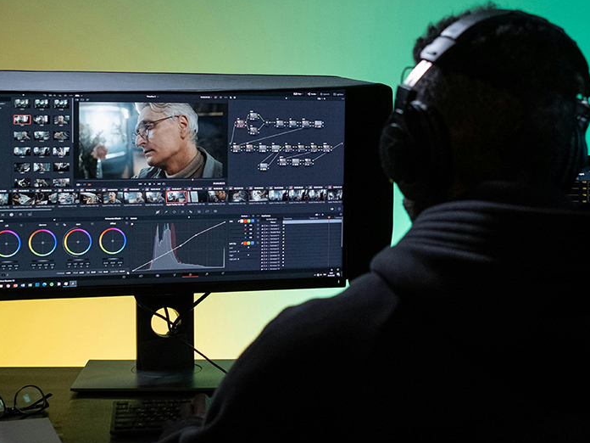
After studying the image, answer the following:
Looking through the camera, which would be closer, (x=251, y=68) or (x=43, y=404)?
(x=43, y=404)

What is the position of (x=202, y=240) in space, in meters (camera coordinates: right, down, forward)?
(-0.17, 0.04, 1.41)

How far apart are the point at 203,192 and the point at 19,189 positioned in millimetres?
317

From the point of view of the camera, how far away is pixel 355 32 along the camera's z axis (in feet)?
6.65

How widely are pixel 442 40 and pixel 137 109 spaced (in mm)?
785

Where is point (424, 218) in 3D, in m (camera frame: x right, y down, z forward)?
(0.12, 0.00, 0.68)

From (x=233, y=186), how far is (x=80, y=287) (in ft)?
1.08

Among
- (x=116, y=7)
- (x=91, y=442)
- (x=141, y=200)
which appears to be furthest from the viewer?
(x=116, y=7)

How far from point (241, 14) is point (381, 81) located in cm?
41

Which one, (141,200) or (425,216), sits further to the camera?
(141,200)

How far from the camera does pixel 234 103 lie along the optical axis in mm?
1407

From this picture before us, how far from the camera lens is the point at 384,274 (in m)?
0.65

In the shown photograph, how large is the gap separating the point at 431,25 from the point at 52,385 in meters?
1.03

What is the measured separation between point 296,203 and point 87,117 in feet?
1.34

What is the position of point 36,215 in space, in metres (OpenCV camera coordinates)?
(-0.45, -0.01, 1.35)

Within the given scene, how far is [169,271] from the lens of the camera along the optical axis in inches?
55.4

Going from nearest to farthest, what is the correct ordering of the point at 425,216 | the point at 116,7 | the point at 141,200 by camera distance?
the point at 425,216 → the point at 141,200 → the point at 116,7

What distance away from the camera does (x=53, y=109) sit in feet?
4.39

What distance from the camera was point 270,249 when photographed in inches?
56.9

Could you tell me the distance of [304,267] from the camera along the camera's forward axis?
57.8 inches

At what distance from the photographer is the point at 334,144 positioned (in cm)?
147

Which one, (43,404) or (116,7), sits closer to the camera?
(43,404)

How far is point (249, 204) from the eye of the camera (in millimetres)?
1432
